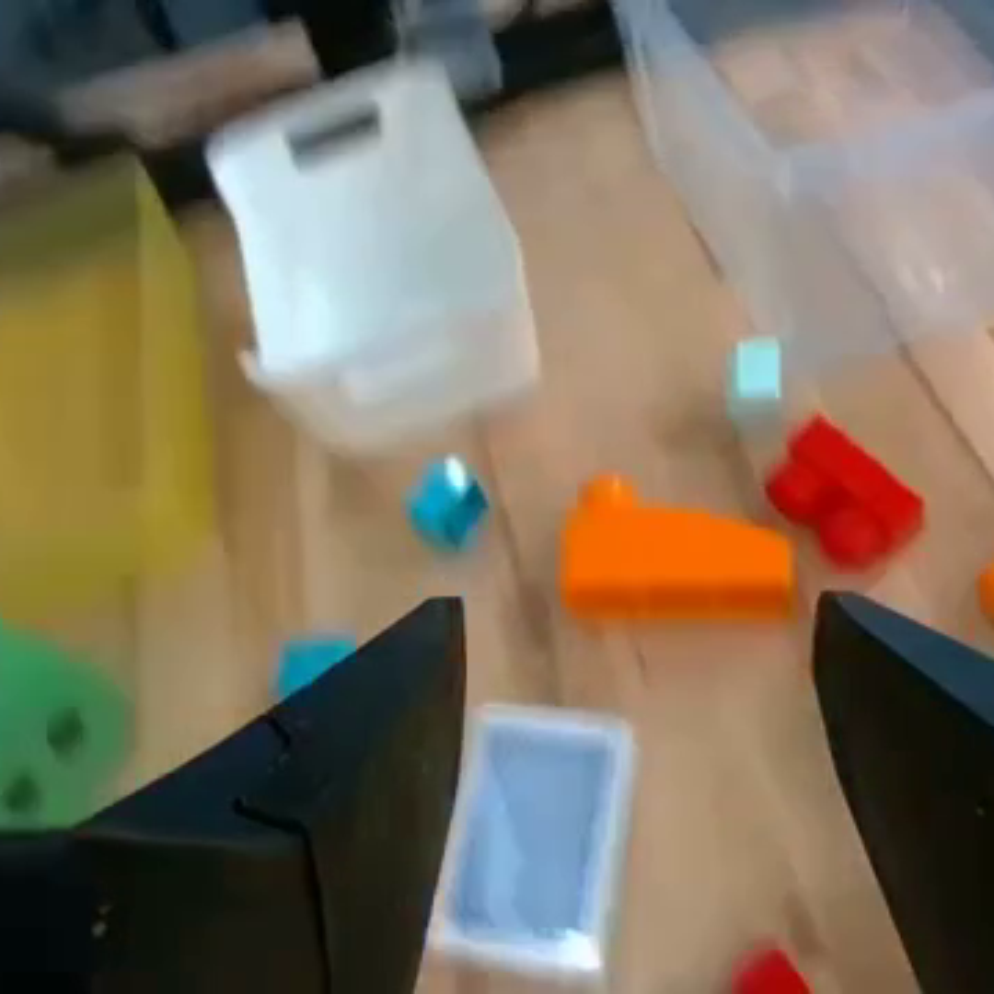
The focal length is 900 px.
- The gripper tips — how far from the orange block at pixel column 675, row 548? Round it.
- 26 cm
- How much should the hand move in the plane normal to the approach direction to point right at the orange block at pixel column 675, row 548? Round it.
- right 3 cm and down 10 cm
